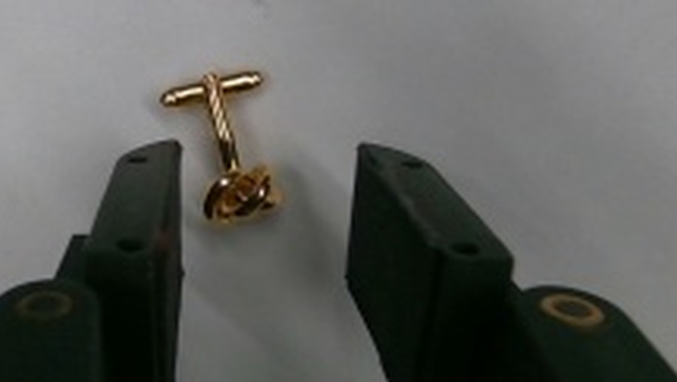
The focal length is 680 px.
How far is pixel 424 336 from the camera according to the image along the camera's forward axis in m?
0.08

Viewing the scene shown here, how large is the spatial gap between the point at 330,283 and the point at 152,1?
0.06 meters

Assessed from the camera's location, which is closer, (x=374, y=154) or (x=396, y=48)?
(x=374, y=154)

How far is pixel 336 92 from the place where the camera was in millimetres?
118

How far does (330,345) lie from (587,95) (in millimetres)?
61

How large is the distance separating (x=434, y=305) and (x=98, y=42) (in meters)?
0.07

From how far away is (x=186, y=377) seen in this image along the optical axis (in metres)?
0.12

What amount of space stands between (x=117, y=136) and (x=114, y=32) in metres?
0.02

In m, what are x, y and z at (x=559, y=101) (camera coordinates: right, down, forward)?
(0.037, -0.015, 0.125)

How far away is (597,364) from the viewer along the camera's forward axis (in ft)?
0.22

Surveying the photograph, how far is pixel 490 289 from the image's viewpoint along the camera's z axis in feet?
0.25

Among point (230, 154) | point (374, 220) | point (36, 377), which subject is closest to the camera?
point (36, 377)

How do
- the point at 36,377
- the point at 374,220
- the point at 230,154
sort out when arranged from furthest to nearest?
the point at 230,154 > the point at 374,220 > the point at 36,377

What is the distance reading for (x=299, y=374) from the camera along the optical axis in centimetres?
12.1

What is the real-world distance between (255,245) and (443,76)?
4.3cm

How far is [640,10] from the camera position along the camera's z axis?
0.412ft

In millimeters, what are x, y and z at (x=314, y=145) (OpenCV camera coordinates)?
(-4, -8, 118)

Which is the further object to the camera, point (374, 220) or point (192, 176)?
point (192, 176)

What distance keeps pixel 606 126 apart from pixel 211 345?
0.08 metres

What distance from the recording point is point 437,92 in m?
0.12

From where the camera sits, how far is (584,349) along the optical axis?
0.07 metres

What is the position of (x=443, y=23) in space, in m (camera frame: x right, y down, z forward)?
(0.017, -0.029, 0.120)
